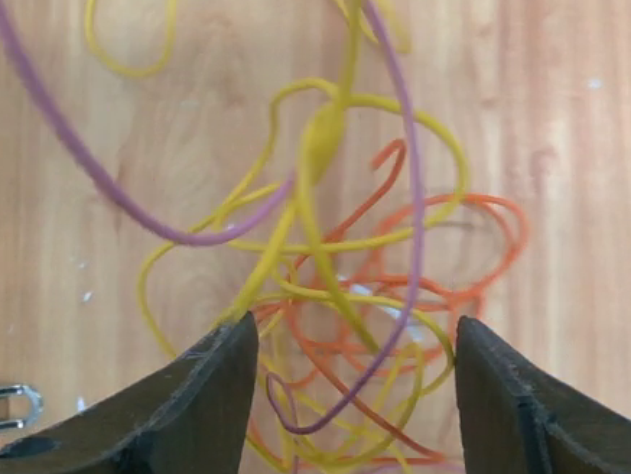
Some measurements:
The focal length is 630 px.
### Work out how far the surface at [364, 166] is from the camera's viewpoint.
About 8.2 in.

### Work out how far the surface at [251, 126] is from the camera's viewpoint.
About 8.5 in.

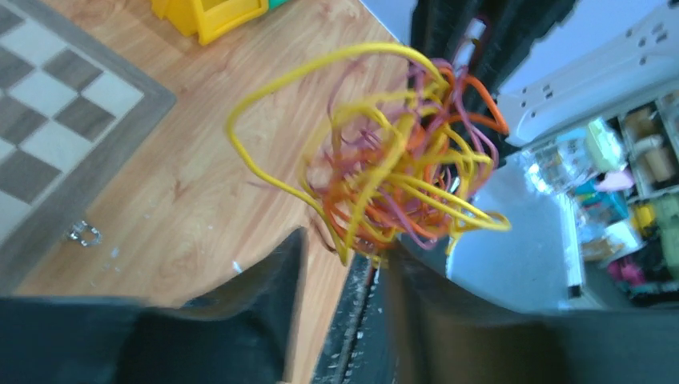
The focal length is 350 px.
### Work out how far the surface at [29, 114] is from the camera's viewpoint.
About 9.8 in.

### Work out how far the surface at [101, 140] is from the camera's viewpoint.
About 10.7 in.

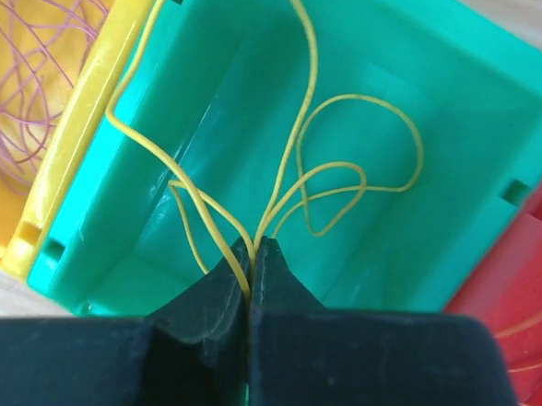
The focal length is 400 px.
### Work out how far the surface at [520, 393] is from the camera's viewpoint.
About 8.0 in.

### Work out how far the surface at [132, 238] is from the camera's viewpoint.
About 7.6 in.

